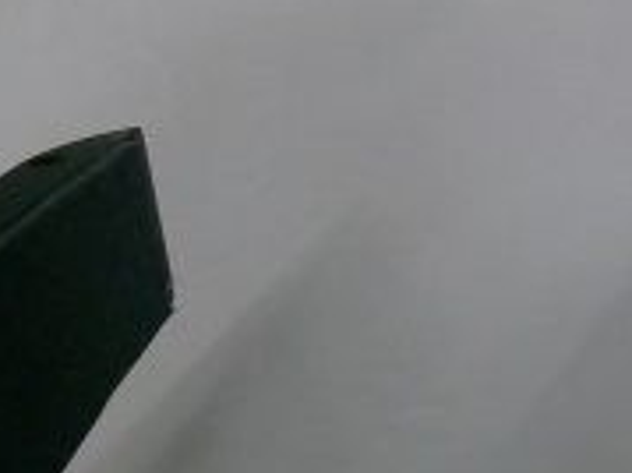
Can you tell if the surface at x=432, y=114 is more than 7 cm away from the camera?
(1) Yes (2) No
1

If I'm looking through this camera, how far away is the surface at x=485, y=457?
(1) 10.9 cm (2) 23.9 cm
1

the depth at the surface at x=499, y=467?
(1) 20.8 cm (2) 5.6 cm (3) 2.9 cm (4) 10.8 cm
4

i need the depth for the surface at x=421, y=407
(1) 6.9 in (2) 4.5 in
2

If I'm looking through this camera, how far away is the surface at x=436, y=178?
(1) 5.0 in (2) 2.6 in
1

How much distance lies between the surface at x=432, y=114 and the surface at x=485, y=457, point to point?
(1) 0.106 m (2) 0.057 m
2

